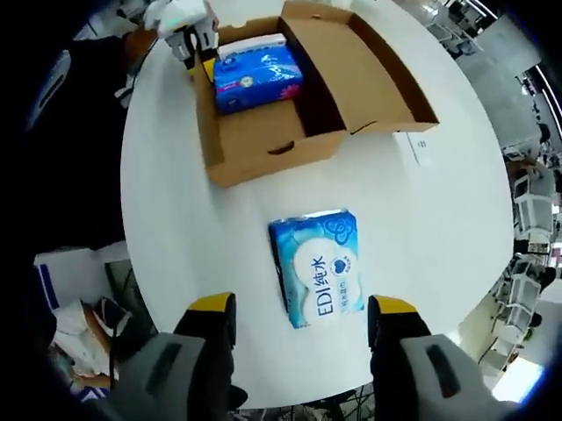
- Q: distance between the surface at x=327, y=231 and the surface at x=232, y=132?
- 8.1 inches
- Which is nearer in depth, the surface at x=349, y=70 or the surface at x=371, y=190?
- the surface at x=349, y=70
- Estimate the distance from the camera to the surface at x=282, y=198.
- 10.4 inches
